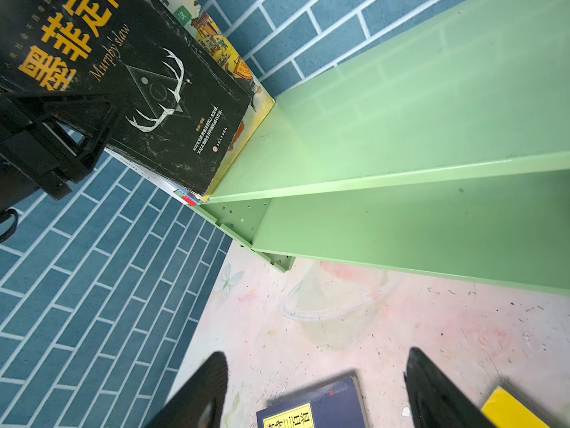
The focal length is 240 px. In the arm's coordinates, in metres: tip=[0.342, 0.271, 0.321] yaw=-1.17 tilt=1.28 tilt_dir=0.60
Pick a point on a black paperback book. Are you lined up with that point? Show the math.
Black paperback book: pixel (98, 46)
Where the gripper would land if lowered vertically: (456, 427)
Offset right in the picture ≈ -0.137 m
Offset up in the picture ≈ 0.241 m
Picture right, in the arm's axes = (cos(yaw), sin(yaw)) = (cos(-1.17), sin(-1.17)) = (0.390, -0.921)
Picture up, in the arm's axes = (-sin(yaw), cos(yaw)) = (0.921, 0.390)
Move = offset right × picture right + offset up × picture up = -0.137 × (0.390, -0.921) + 0.241 × (0.921, 0.390) = (0.169, 0.220) m
New position = tip + move = (0.342, 0.271) + (0.169, 0.220) = (0.511, 0.491) m
Distance to move = √(0.169² + 0.220²) = 0.277 m
Lined up (within 0.02 m)? 0.277 ≥ 0.02, so no
